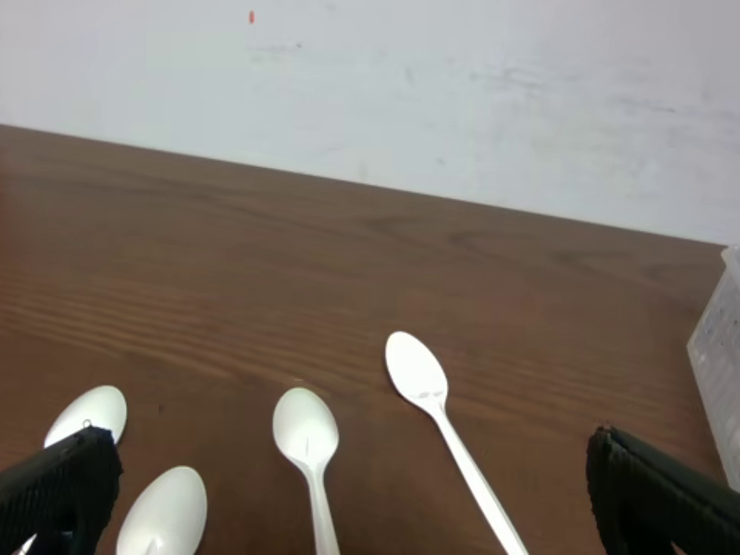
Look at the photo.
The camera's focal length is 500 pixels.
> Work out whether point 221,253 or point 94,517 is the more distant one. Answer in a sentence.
Point 221,253, it's more distant.
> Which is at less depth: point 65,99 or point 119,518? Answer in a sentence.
Point 119,518 is in front.
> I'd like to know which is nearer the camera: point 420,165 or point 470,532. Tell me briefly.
Point 470,532, by the look of it.
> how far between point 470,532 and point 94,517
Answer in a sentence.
They're about 0.218 m apart.
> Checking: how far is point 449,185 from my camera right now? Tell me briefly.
0.604 m from the camera.
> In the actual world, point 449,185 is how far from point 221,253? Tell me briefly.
Estimated: 0.293 m.
